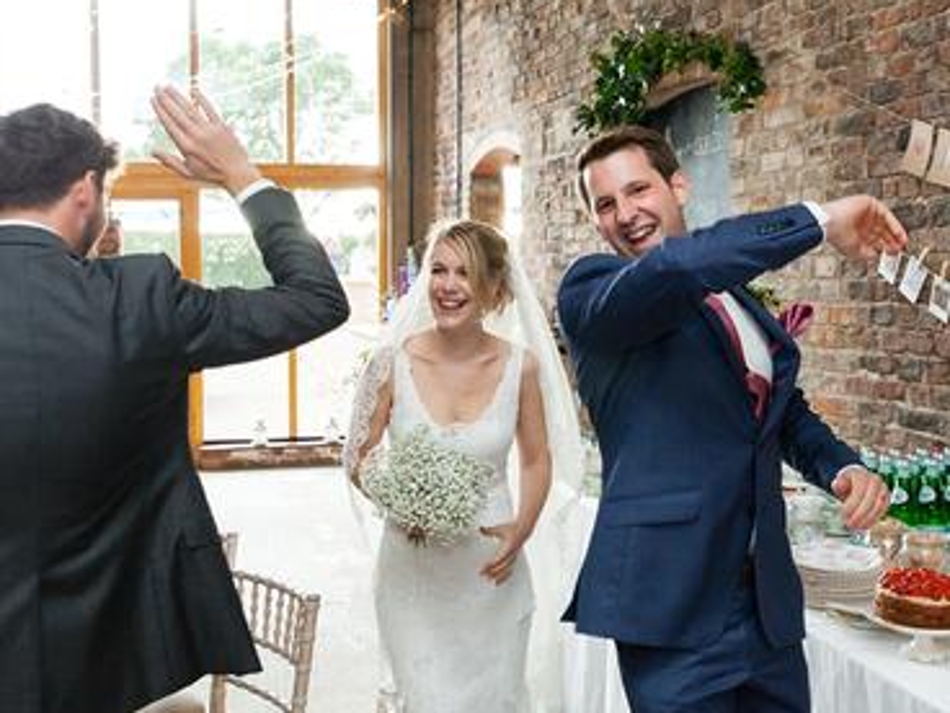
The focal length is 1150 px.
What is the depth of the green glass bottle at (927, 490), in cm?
303.1
